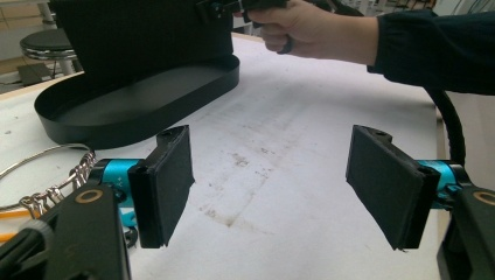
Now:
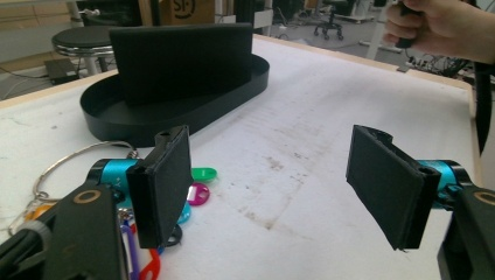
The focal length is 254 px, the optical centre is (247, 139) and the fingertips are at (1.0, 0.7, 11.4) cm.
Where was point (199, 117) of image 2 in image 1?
[166, 115]
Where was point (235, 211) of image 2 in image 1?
[195, 210]
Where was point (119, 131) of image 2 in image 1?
[78, 133]
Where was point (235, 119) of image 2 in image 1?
[202, 116]
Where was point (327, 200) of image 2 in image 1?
[291, 193]
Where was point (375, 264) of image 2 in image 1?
[335, 255]
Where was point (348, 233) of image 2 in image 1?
[310, 226]
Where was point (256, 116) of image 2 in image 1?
[224, 112]
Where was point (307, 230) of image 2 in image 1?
[269, 225]
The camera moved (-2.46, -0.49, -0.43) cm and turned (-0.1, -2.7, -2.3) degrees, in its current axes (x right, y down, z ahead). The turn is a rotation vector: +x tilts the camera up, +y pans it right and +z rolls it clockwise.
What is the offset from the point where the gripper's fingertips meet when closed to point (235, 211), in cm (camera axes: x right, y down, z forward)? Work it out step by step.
In image 1: (195, 210)
Lens distortion: small
Corrected for the turn = (195, 210) rotated by (0.1, 2.7, 2.3) degrees = (205, 207)
Parallax in x = 205 - 235 = -30 px
Pixels from centre = 205 - 247 = -42 px
Depth = (focal length · move right - pixels from centre · move ahead) / parallax = (254 · (-2.46) - (-42) · (-0.43)) / (-30) = (-624.84 - 18.06) / (-30) = -642.9 / (-30) = 21.4 cm
Right of the camera = (x - centre x) · depth / focal length = (235 - 247) · 21.4 / 254 = -1.0 cm
Down from the camera = (y - centre y) · depth / focal length = (211 - 139) · 21.4 / 254 = 6.1 cm
From the fingertips = (right, down, depth) - fingertips = (-1.0, 6.1, 21.4) - (1.0, 0.7, 11.4) = (-2.0, 5.4, 10.0) cm
Between the fingers? no
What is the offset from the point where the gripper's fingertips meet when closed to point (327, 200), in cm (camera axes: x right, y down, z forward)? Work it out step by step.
In image 1: (291, 193)
Lens distortion: small
Corrected for the turn = (291, 193) rotated by (0.1, 2.7, 2.3) degrees = (301, 195)
Parallax in x = 301 - 327 = -26 px
Pixels from centre = 301 - 247 = 54 px
Depth = (focal length · move right - pixels from centre · move ahead) / parallax = (254 · (-2.46) - 54 · (-0.43)) / (-26) = (-624.84 - (-23.22)) / (-26) = -601.62 / (-26) = 23.1 cm
Right of the camera = (x - centre x) · depth / focal length = (327 - 247) · 23.1 / 254 = 7.3 cm
Down from the camera = (y - centre y) · depth / focal length = (200 - 139) · 23.1 / 254 = 5.5 cm
From the fingertips = (right, down, depth) - fingertips = (7.3, 5.5, 23.1) - (1.0, 0.7, 11.4) = (6.3, 4.8, 11.7) cm
Between the fingers? no
